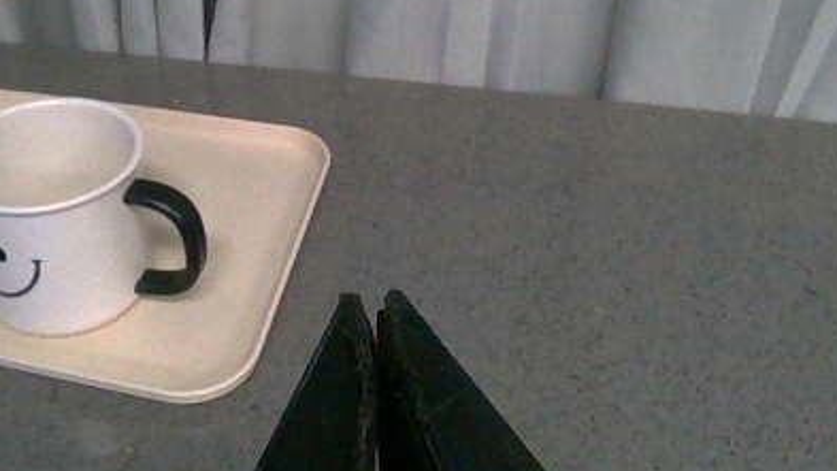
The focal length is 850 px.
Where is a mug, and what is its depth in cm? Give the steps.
Location: (41, 182)
Edge pixels: (36, 102), (115, 318)
Apparent span = √((115 - 36)² + (318 - 102)²) = 230 px
Real span ≈ 11.8 cm
Depth = focal length × real span / apparent span = 850 × 11.8 / 230 = 43.6 cm
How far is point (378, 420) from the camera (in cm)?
8.4
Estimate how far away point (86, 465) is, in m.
0.36
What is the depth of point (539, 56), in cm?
61.7
